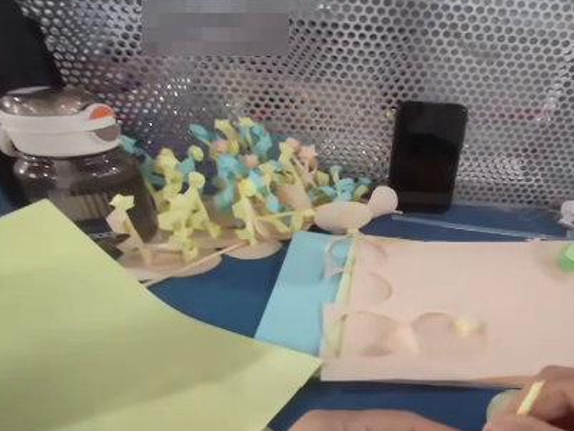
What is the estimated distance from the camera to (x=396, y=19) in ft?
1.437

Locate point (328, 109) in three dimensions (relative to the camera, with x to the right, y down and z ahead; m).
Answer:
(0.050, -0.152, 0.503)

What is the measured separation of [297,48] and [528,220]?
1.156ft

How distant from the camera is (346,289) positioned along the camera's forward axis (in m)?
0.373

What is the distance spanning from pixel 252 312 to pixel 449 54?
378mm

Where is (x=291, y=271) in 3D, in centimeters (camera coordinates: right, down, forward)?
(0.7, 6.6, 40.3)

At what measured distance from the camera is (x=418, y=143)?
1133 millimetres

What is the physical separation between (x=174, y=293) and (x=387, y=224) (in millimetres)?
240

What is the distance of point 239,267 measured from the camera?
429mm

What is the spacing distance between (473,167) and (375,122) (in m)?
0.130

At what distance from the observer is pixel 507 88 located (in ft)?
1.482

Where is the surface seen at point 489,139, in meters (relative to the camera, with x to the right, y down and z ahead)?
(0.229, -0.115, 0.481)

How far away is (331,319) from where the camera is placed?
33.6 cm

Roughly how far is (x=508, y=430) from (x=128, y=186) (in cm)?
38.8

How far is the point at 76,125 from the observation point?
0.385 meters

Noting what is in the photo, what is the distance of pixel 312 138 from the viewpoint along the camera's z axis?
0.528 metres

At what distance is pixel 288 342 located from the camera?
317 millimetres
